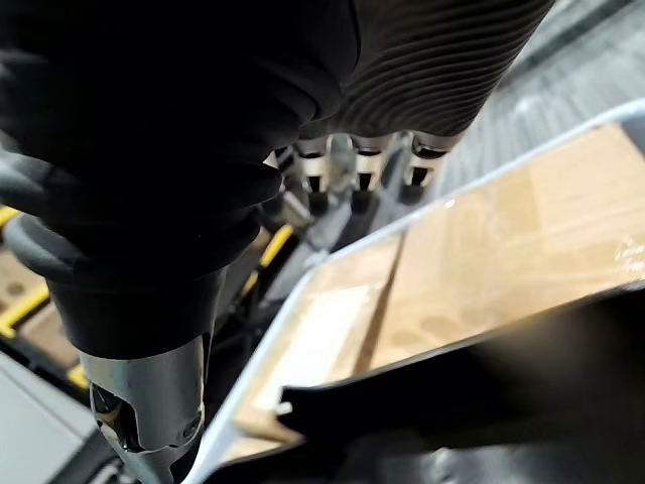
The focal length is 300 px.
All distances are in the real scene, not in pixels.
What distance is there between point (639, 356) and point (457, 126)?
0.454ft

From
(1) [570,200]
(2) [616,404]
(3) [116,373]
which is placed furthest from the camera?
(1) [570,200]

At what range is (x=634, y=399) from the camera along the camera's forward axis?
0.412ft

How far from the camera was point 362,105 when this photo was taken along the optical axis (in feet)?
0.264

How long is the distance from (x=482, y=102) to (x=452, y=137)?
0.015m

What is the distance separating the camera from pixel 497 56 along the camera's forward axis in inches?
2.57

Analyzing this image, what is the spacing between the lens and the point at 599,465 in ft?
0.385

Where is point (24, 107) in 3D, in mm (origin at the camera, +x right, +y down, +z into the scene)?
(-42, -21, 43)

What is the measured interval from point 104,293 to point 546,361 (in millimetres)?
180

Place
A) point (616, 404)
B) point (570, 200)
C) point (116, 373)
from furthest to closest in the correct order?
point (570, 200) → point (616, 404) → point (116, 373)

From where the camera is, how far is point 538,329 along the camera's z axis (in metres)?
0.140

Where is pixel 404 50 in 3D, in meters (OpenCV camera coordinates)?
(0.019, -0.042, 0.063)

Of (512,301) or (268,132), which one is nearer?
(268,132)

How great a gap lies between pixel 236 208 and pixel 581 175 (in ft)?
0.725

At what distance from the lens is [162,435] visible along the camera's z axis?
0.087 meters

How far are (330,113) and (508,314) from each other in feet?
0.450

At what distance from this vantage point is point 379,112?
8.3 centimetres

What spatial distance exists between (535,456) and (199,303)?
16.0 cm

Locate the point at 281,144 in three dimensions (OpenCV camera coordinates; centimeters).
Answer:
(-0.7, -2.5, 6.8)

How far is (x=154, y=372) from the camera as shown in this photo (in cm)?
7.9

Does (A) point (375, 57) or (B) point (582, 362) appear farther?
(B) point (582, 362)

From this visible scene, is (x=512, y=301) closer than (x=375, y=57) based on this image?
No

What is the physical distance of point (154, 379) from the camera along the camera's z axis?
3.15 inches
